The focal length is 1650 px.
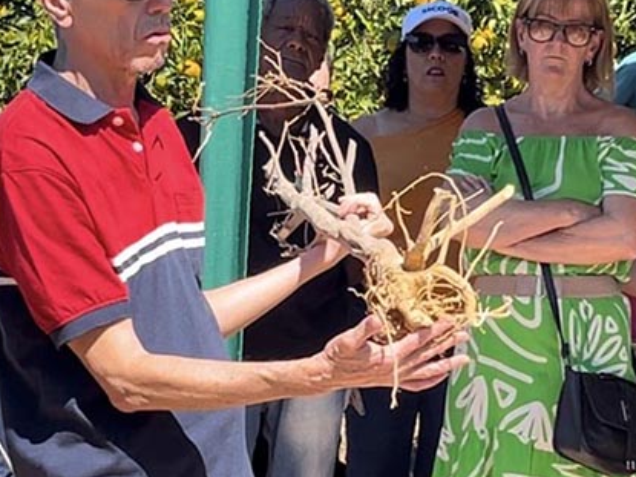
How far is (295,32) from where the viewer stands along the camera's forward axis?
420 centimetres

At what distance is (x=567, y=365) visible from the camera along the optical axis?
3914 mm

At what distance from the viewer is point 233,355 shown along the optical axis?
3.24m

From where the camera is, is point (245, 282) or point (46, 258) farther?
point (245, 282)

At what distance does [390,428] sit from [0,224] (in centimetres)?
230

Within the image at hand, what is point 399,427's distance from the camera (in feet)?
14.8

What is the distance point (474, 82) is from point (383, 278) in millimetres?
2474

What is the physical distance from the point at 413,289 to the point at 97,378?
0.47 meters

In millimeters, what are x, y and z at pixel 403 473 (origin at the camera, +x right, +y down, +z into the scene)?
(236, 646, 4547)

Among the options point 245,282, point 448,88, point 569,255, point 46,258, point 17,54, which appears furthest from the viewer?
point 17,54

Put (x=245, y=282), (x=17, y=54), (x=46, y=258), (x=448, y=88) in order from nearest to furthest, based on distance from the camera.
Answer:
(x=46, y=258)
(x=245, y=282)
(x=448, y=88)
(x=17, y=54)

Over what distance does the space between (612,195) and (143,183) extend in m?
1.74

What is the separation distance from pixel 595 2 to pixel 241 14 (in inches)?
48.8

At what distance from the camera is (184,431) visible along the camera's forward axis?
2.49 meters

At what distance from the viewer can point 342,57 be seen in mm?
6413

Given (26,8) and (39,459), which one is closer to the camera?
(39,459)

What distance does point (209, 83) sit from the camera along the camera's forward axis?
123 inches

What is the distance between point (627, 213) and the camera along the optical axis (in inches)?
153

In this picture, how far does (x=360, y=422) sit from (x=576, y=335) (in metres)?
0.83

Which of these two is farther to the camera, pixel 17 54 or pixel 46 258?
pixel 17 54

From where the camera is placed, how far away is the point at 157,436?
2453 mm

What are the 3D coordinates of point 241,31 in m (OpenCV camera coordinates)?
(-0.15, -0.39, 3.14)

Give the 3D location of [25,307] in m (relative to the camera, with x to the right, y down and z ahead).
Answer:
(-0.43, 0.10, 2.42)
